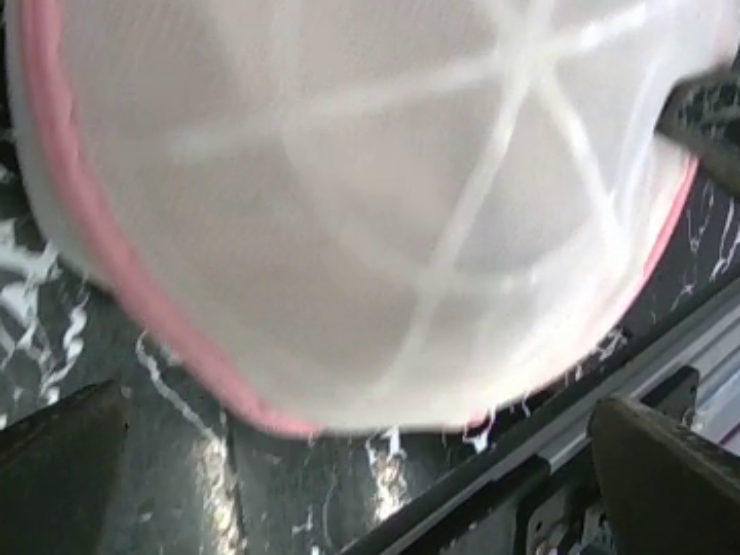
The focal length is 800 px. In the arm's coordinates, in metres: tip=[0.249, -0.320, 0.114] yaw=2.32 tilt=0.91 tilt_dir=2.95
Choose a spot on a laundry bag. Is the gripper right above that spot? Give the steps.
Laundry bag: pixel (368, 116)
Where the gripper would land: (237, 350)
Error right in the picture ≈ 0.019 m
Error up in the picture ≈ 0.050 m
Picture right, in the arm's axes = (cos(yaw), sin(yaw)) = (cos(2.32), sin(2.32)) = (-0.681, 0.732)
Picture up, in the arm's axes = (-sin(yaw), cos(yaw)) = (-0.732, -0.681)
Move = error right * picture right + error up * picture up = 0.019 * (-0.681, 0.732) + 0.050 * (-0.732, -0.681) = (-0.050, -0.020) m
New position = tip + move = (0.249, -0.320) + (-0.050, -0.020) = (0.199, -0.340) m
Distance to move = sqrt((-0.050)^2 + (-0.020)^2) = 0.054 m
Lined up (within 0.02 m)? 0.054 >= 0.02, so no
